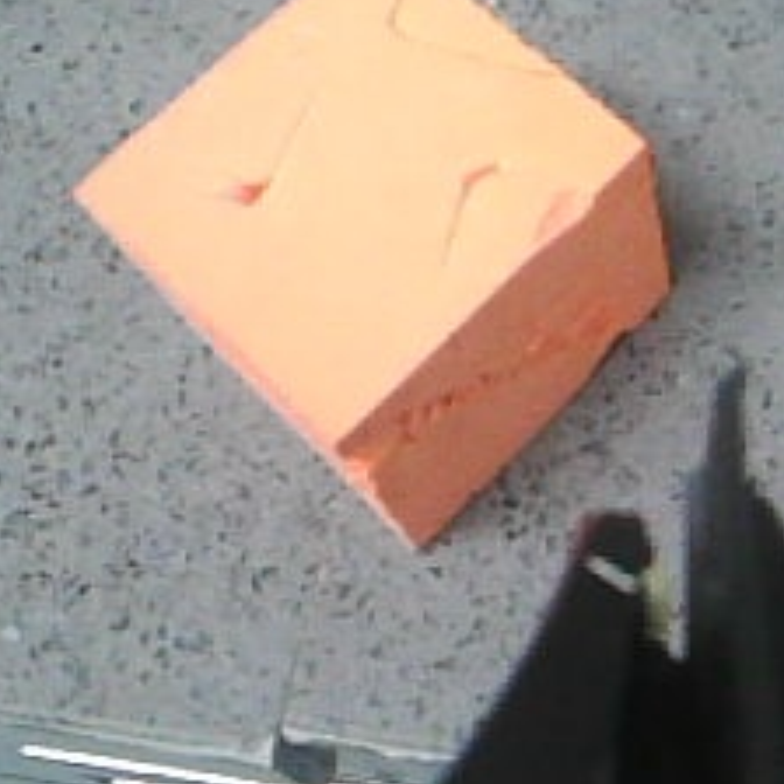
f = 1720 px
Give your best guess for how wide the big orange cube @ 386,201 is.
8.0 centimetres
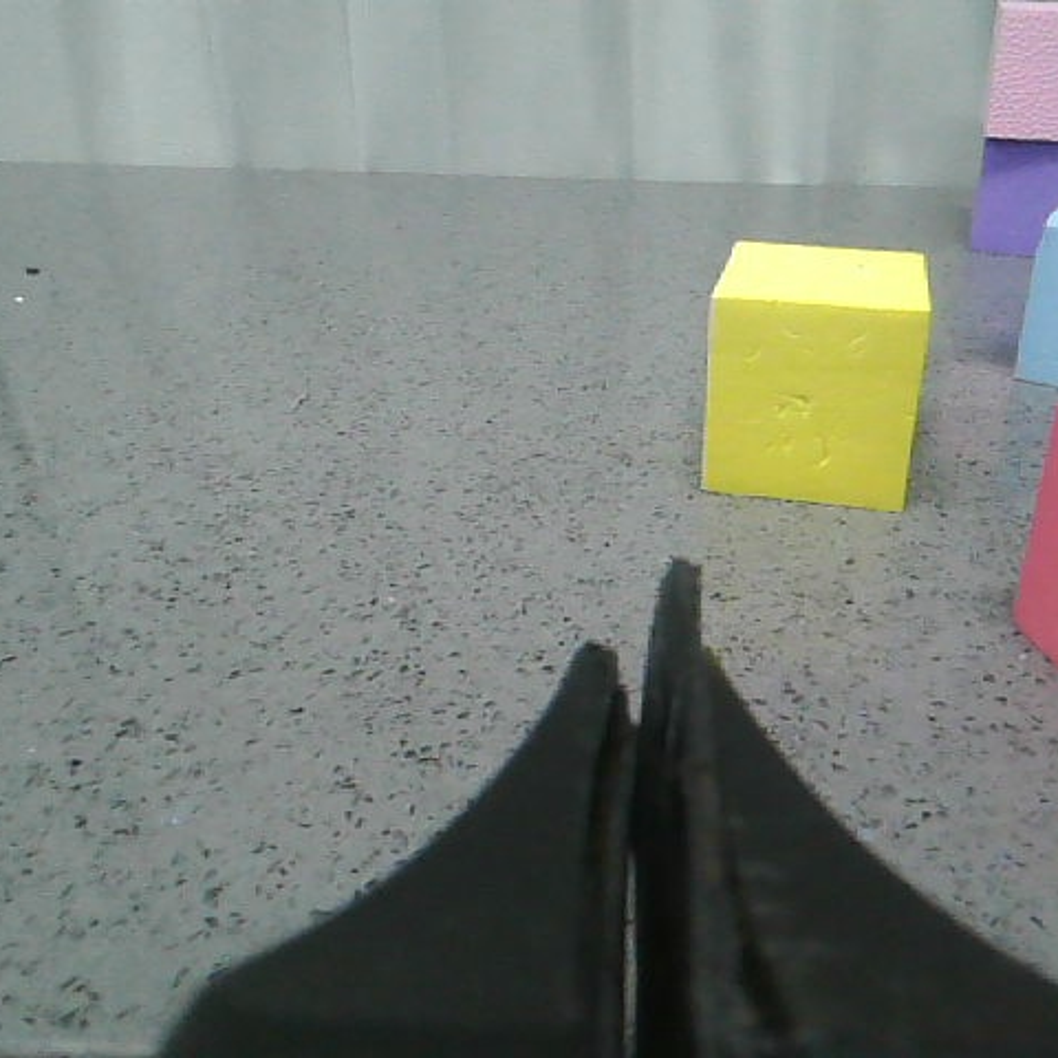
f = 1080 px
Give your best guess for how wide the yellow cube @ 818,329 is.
5.9 centimetres
